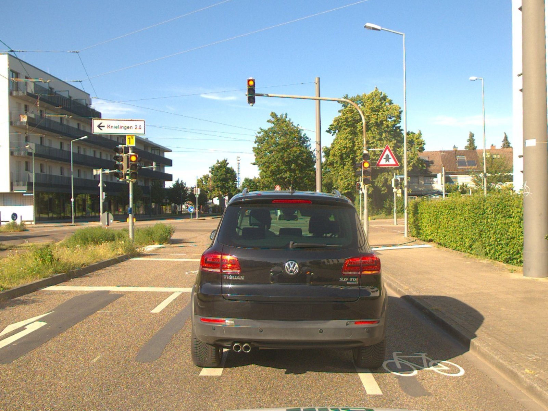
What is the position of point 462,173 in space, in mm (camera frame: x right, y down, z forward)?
(24739, -3958, 71270)

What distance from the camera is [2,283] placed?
32.4ft

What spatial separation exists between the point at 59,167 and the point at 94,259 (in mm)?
58439

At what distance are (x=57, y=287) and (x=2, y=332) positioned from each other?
3636 mm

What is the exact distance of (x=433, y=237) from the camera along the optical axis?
2001 cm

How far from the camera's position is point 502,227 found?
1308 centimetres

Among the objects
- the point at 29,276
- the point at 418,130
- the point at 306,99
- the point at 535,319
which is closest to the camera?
the point at 535,319

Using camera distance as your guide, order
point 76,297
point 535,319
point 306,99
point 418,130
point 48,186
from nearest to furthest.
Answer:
point 535,319 → point 76,297 → point 306,99 → point 418,130 → point 48,186

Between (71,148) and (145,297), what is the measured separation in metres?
66.5

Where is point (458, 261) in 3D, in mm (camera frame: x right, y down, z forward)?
(4653, 1343, 13771)

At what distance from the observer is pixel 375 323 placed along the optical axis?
15.6 ft

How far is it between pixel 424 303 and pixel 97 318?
4.70m

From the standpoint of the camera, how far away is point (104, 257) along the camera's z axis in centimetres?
1445

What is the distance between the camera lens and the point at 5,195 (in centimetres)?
5867

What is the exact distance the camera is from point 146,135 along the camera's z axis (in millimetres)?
19524

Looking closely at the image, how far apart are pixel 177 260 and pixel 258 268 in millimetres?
11156

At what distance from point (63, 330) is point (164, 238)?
15.1 m

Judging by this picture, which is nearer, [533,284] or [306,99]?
[533,284]

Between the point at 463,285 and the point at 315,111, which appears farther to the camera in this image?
the point at 315,111

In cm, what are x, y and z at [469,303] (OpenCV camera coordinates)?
(288, 139, 804)

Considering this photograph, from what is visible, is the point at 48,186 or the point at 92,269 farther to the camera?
the point at 48,186

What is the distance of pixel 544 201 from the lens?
1048cm

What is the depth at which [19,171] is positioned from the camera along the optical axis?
193 feet
